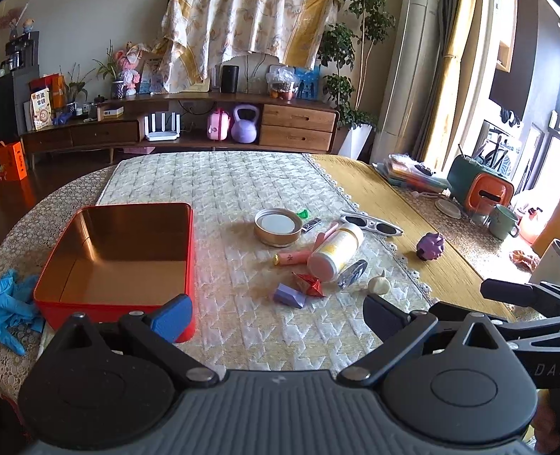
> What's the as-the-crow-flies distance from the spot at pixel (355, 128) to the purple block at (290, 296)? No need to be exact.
1.67 m.
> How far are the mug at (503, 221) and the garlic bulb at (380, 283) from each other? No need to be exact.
0.52 m.
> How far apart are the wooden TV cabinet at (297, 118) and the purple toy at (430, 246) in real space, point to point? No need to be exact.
1.50 m.
